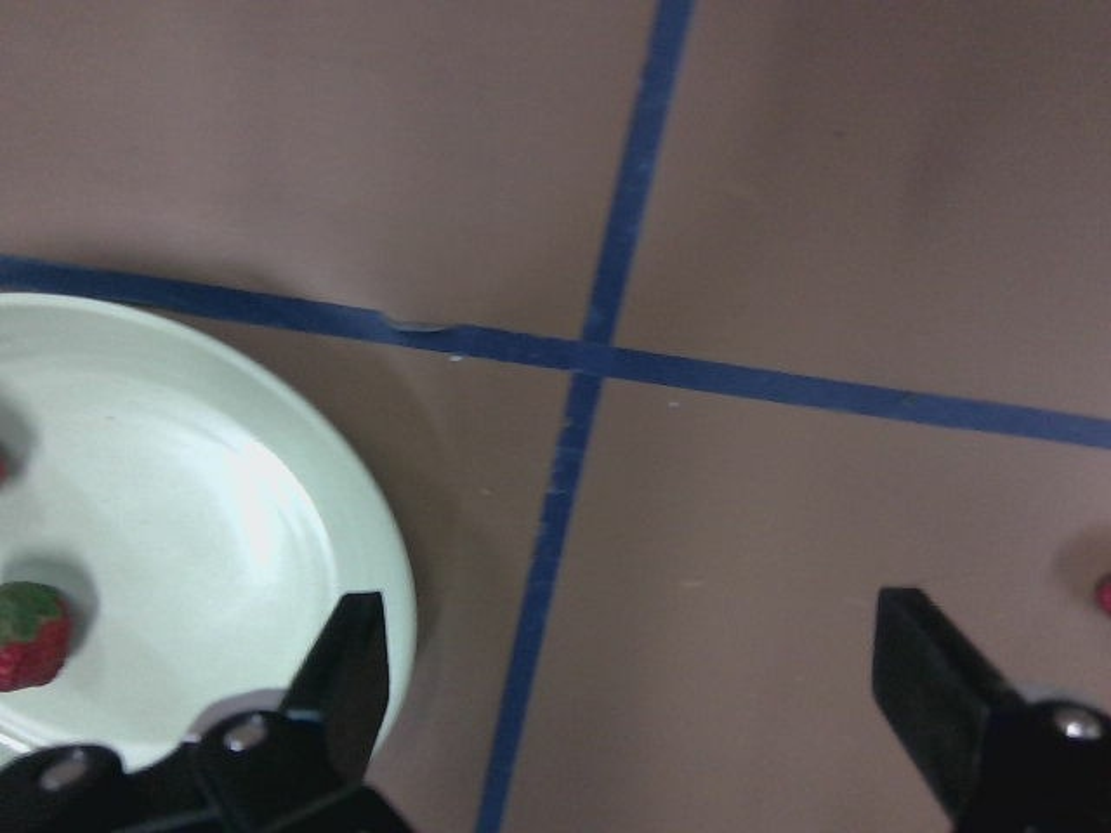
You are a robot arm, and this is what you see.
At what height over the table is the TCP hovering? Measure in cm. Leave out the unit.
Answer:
9.9
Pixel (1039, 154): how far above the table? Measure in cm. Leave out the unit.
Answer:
0.0
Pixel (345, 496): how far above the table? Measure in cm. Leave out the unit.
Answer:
1.7
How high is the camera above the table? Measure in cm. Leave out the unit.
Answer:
23.3
